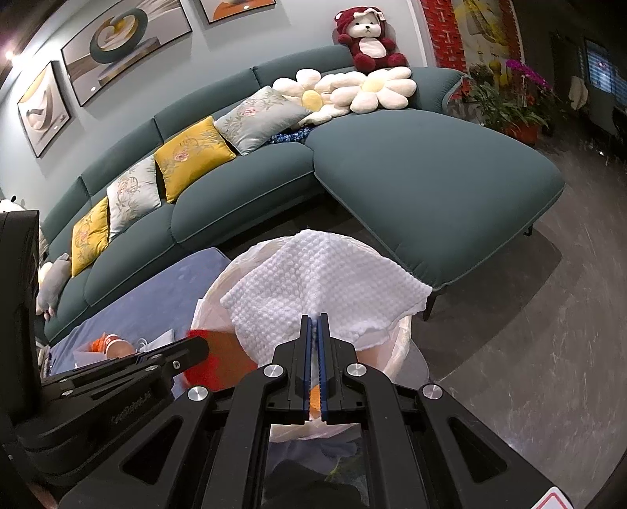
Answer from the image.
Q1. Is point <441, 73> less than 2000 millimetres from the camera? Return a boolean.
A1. true

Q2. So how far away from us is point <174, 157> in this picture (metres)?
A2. approx. 1.076 metres

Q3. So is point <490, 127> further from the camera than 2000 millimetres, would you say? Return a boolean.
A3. false

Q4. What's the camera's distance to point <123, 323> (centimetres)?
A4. approx. 46.6 centimetres

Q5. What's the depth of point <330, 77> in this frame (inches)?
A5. approx. 46.8 inches

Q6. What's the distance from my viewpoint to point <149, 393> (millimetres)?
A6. approx. 74 millimetres

